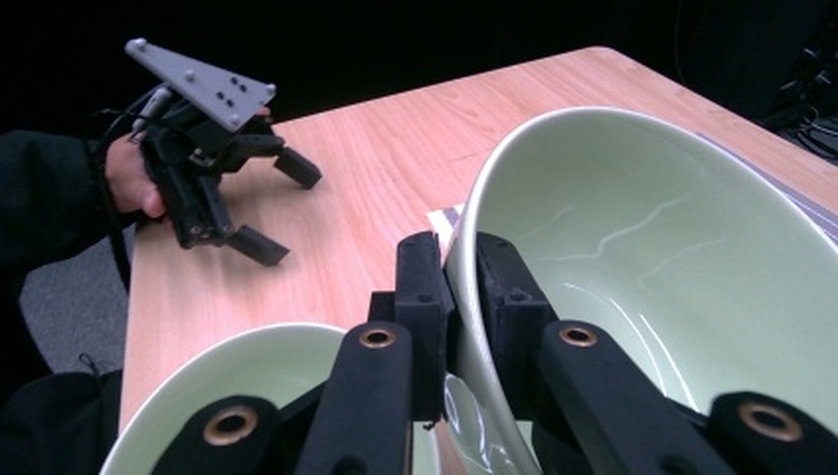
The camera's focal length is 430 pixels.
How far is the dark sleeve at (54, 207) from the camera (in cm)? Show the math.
True size ≈ 9.9 cm
Endpoints: (54, 135), (54, 260)
Apparent size = 260 - 135 = 125 px
Distance = focal length × true size / apparent size = 430 × 9.9 / 125 = 34.1 cm
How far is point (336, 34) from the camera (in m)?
1.06
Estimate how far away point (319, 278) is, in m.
0.33
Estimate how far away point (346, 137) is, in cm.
46.0
